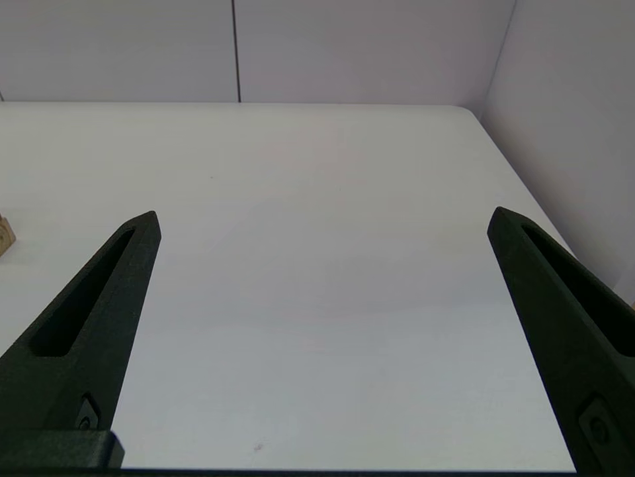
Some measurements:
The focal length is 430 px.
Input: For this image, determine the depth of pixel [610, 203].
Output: 44.0 centimetres
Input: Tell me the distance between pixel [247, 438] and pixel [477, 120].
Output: 57.8 centimetres
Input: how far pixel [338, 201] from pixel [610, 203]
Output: 26.6 centimetres
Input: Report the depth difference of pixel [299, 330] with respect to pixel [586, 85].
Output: -13.7 centimetres
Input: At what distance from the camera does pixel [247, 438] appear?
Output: 27.3 centimetres
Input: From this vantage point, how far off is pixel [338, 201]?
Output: 48.6 centimetres
